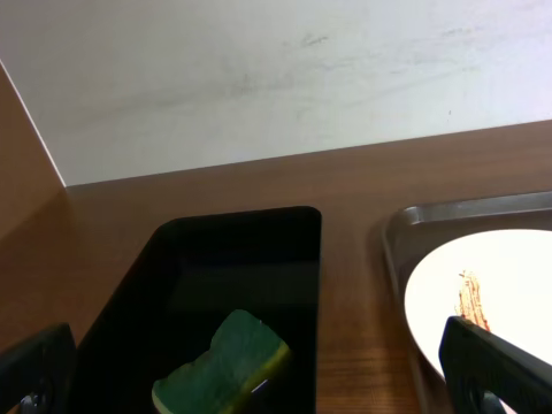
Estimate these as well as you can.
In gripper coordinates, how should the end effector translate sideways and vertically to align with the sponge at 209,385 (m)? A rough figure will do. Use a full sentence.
The in-plane displacement from the gripper axis to the sponge at 209,385 amounts to 0.03 m left and 0.14 m down.

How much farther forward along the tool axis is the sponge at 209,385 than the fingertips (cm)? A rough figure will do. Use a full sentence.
The sponge at 209,385 lies ahead of the gripper tips, along the gripper axis, by 10 cm.

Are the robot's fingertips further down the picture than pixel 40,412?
No.

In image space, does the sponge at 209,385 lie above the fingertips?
No.

